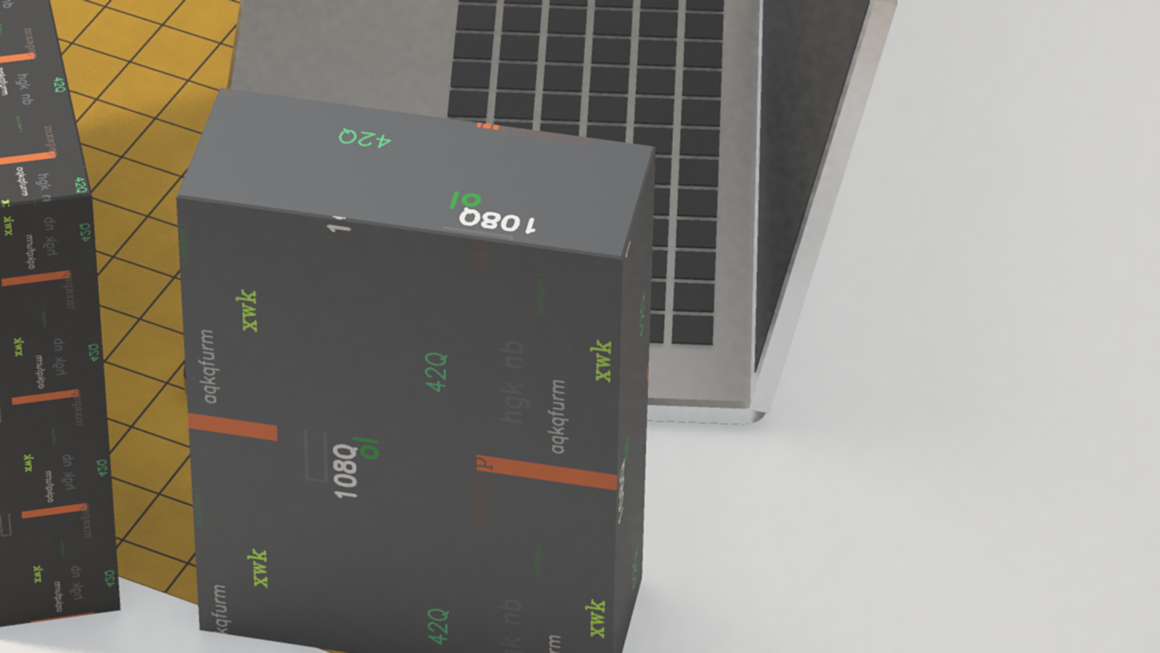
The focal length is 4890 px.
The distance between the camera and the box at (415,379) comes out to 5.5 feet.
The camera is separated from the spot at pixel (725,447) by 6.1 feet.
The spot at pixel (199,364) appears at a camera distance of 5.6 feet.
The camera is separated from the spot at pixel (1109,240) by 6.4 feet.
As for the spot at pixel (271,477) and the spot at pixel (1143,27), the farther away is the spot at pixel (1143,27).
